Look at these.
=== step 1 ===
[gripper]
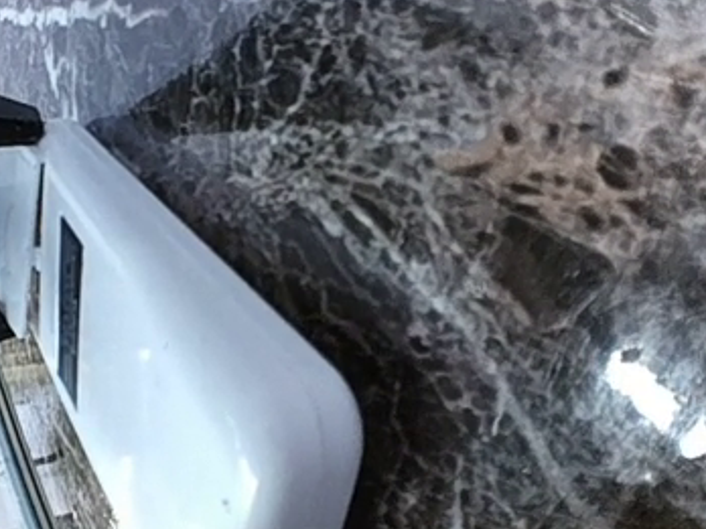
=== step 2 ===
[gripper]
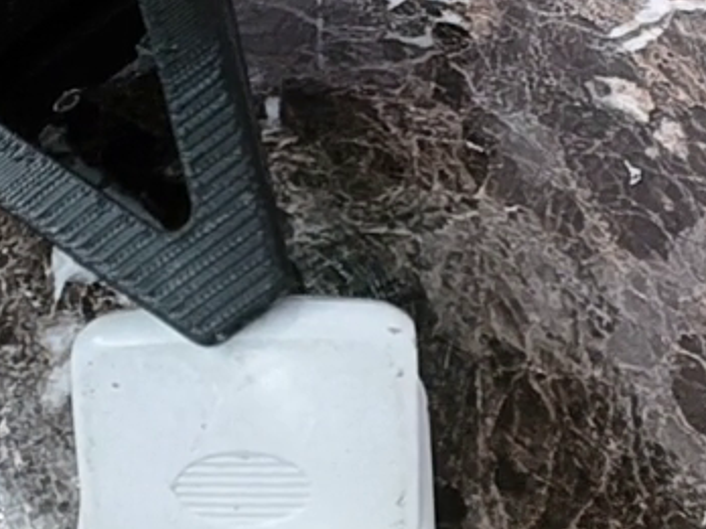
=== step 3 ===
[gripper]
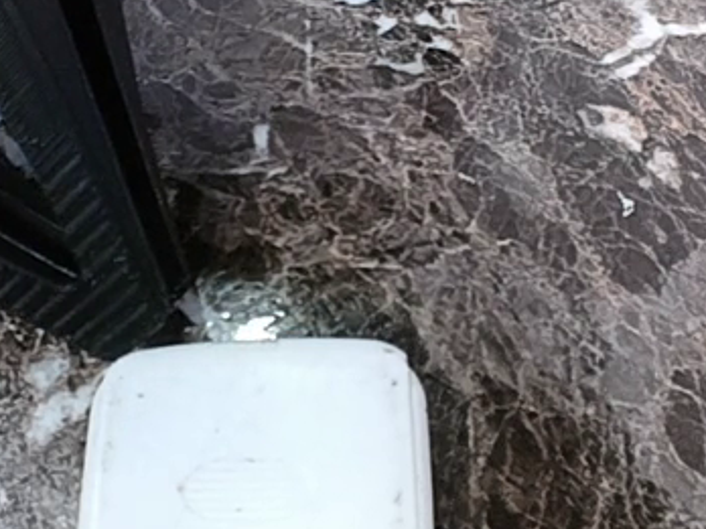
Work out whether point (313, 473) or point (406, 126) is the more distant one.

Point (406, 126).

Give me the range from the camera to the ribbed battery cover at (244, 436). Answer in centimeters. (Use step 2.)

Around 9.2 cm.

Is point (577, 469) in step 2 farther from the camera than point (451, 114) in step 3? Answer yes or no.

No.

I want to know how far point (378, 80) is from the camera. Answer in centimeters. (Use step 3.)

Around 16.2 cm.

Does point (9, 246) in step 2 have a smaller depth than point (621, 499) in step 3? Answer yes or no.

No.

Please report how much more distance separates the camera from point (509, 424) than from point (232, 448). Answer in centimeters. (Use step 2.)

Around 2.6 cm.

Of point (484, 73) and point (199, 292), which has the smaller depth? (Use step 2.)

Point (199, 292).

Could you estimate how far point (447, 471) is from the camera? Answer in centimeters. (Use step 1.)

Around 7.7 cm.

